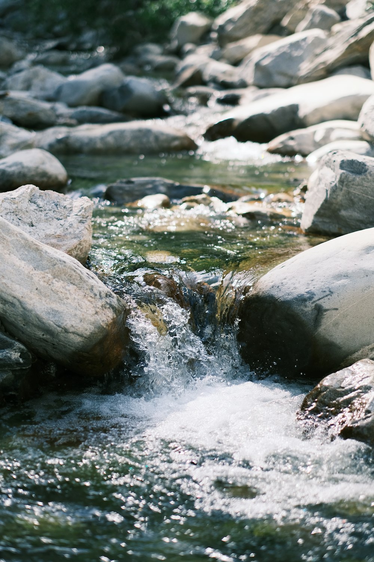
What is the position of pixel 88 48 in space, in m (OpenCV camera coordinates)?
(-4.57, -10.79, 25.61)

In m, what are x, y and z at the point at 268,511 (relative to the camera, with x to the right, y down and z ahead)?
(0.42, 1.19, 2.85)

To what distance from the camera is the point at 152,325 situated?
175 inches

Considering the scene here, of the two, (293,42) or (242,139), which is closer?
(242,139)

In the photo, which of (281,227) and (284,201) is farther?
(284,201)

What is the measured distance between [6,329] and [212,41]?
21177 mm

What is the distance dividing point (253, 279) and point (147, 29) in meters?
22.8

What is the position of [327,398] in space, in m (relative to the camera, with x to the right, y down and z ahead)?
(0.91, 0.76, 3.58)

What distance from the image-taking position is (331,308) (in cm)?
411

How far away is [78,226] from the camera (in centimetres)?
485

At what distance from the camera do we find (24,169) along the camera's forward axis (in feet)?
24.8

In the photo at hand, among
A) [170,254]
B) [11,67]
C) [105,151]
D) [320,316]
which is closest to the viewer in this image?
[320,316]

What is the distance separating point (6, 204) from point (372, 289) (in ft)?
9.86

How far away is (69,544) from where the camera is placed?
8.58ft

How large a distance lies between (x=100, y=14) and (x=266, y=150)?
16723 mm

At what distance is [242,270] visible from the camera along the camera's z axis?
504 centimetres

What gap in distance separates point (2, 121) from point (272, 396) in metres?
9.52

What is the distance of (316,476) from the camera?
10.3 feet

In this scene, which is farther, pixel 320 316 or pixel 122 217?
pixel 122 217

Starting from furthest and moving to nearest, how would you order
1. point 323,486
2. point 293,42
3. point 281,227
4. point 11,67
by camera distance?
point 11,67 > point 293,42 > point 281,227 > point 323,486

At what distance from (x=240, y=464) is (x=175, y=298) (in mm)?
1795

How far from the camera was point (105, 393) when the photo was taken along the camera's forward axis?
4059 millimetres

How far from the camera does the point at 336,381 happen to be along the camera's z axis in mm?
3604
